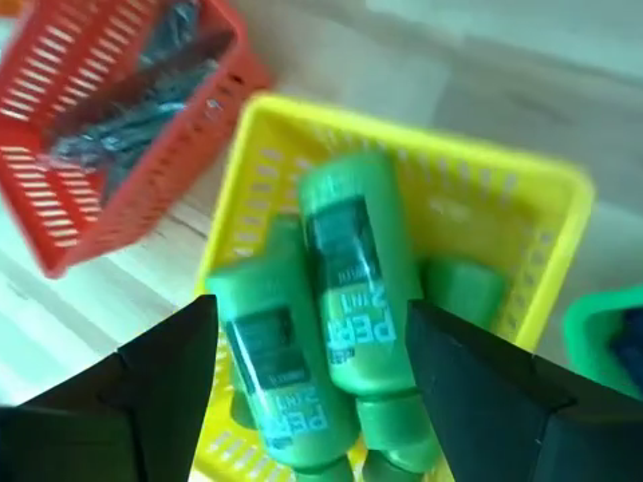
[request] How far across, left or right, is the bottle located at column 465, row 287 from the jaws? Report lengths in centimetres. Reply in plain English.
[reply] The arm's lateral step to align the jaws with the bottle located at column 465, row 287 is 5.5 cm right.
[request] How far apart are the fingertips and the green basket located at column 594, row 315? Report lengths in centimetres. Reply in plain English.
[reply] The gap between the jaw tips and the green basket located at column 594, row 315 is about 12.1 cm.
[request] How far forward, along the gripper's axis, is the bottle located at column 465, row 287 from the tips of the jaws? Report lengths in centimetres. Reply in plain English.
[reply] The fingertips would draw level with the bottle located at column 465, row 287 after a forward move of 4.4 cm.
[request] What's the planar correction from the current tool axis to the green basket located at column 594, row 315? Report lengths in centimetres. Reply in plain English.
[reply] The in-plane displacement from the gripper axis to the green basket located at column 594, row 315 amounts to 10.8 cm right and 2.5 cm down.
